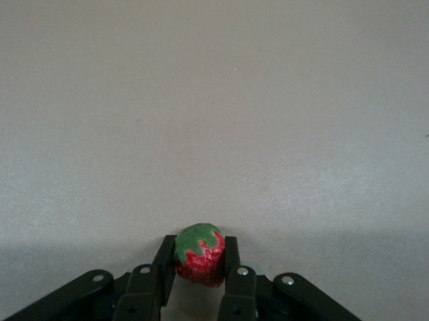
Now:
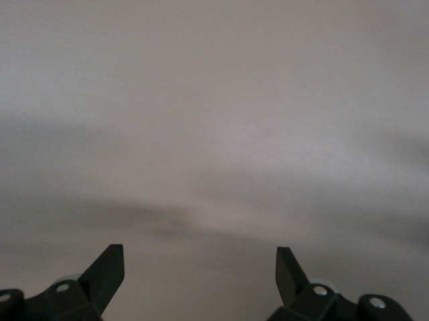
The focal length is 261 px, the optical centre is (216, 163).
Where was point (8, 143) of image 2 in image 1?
out of view
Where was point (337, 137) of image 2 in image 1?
[292, 92]
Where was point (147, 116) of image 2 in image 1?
[23, 121]
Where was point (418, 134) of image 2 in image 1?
[405, 65]
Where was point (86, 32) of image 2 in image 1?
out of view
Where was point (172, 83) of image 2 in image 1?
[53, 77]
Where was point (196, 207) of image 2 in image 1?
[107, 230]
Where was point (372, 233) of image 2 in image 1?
[404, 215]
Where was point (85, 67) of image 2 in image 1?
out of view
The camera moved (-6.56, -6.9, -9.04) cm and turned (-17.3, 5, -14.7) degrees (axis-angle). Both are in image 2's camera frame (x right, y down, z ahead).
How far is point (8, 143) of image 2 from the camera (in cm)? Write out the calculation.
Same point in image 1: out of view, so can't triangulate
Depth by eye ≈ 21.5 cm
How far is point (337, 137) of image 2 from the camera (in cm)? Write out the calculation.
Same point in image 1: (292, 92)
Lens distortion: small
Without the rotation = (292, 92) rotated by (17.3, -5, 14.7) degrees = (304, 23)
Parallax in y = 23 − 137 = -114 px
Pixels from centre = 23 − 163 = -140 px
Depth = (focal length × move down − pixels from centre × move ahead) ÷ parallax = (261 × (-6.9) − (-140) × (-9.04)) ÷ (-114) = (-1800.9 − 1265.6) ÷ (-114) = -3066.5 ÷ (-114) = 26.9 cm
